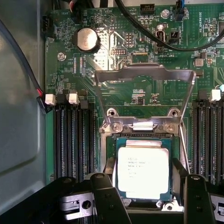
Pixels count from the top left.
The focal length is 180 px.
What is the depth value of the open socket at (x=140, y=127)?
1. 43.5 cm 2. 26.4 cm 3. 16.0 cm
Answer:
3
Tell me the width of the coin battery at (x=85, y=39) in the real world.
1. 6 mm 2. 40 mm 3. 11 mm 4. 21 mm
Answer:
4
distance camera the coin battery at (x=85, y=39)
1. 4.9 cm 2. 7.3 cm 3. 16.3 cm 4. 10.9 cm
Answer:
3
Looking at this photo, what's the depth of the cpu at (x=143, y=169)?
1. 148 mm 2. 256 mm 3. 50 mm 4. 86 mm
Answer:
1
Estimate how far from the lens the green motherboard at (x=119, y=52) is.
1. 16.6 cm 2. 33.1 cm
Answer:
1
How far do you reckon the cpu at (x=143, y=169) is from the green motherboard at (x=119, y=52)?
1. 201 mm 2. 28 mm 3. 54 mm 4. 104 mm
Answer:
4
